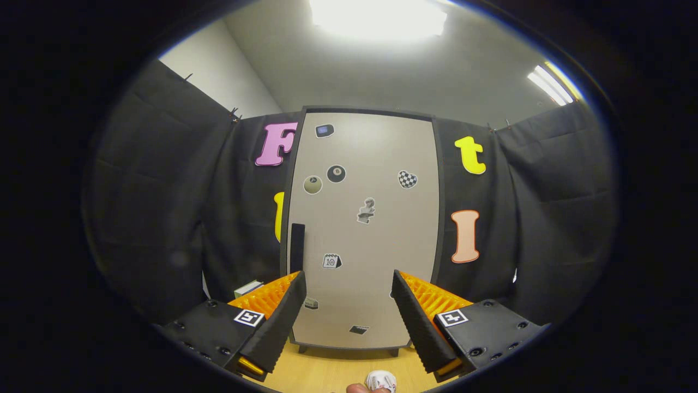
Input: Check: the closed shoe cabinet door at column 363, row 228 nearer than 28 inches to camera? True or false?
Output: True.
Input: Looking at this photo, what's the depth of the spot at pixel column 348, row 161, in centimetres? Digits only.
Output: 39.1
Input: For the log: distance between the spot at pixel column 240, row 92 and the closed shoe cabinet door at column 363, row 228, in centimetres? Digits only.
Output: 172.3
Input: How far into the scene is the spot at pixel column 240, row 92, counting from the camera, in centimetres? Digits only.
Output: 104.1
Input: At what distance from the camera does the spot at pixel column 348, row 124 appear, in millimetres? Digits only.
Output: 403
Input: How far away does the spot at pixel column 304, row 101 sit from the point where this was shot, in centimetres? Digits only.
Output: 174.0
